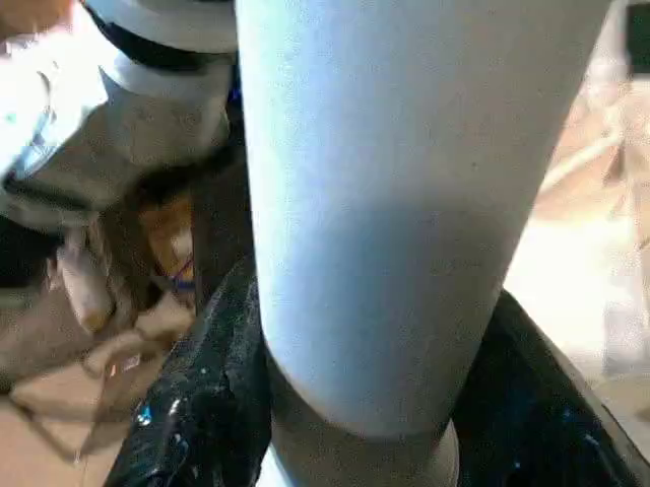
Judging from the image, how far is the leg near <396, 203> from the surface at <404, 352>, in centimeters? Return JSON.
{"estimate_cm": 2.5}
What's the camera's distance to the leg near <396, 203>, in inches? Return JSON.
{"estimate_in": 1.9}
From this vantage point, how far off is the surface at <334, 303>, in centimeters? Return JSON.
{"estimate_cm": 5.7}
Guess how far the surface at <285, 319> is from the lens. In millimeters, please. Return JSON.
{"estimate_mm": 64}
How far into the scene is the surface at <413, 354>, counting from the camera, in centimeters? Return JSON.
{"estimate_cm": 6.2}
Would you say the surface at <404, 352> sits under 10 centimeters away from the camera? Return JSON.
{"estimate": true}
